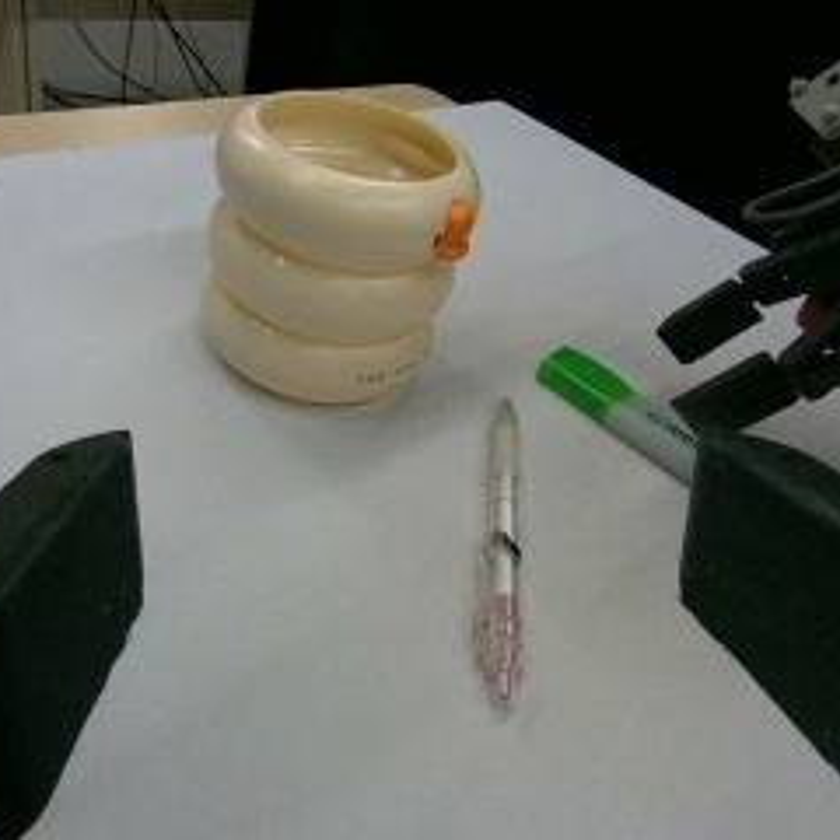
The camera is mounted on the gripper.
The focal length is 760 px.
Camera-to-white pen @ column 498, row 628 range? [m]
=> Roughly 0.244 meters
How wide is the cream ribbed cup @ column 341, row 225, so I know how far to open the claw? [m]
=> Roughly 0.094 meters
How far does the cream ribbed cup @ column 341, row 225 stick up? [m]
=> Roughly 0.099 meters
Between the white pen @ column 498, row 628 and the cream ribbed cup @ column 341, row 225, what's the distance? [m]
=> Roughly 0.143 meters
